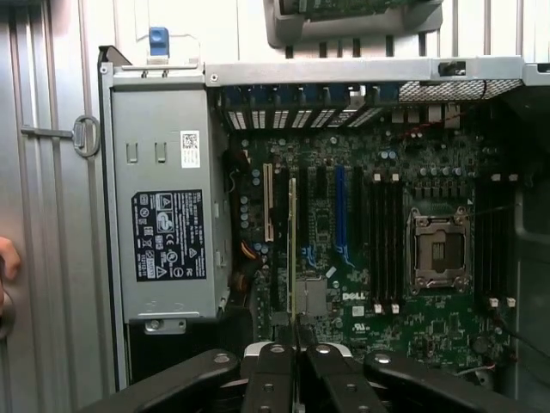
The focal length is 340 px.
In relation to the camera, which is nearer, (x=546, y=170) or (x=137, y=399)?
(x=137, y=399)

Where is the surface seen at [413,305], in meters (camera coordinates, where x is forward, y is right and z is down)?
(0.399, 0.166, 0.113)

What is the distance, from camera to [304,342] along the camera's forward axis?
0.379ft

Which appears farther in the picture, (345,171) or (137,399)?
(345,171)

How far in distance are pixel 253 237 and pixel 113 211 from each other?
17.6 centimetres

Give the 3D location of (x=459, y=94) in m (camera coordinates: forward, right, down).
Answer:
(0.309, 0.170, -0.107)

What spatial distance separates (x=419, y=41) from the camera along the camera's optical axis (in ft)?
1.32

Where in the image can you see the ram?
[293, 249]

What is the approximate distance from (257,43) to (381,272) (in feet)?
1.00

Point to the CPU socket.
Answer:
(440, 249)

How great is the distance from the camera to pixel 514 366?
15.83 inches

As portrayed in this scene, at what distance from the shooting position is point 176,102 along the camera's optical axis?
0.771ft

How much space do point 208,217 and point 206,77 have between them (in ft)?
0.32

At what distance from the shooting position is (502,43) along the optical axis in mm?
403

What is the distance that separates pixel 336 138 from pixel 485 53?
0.21m

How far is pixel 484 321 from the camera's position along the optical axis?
0.40 m

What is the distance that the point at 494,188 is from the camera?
0.39 metres

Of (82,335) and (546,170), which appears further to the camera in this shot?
(82,335)

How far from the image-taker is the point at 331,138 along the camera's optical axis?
386 mm
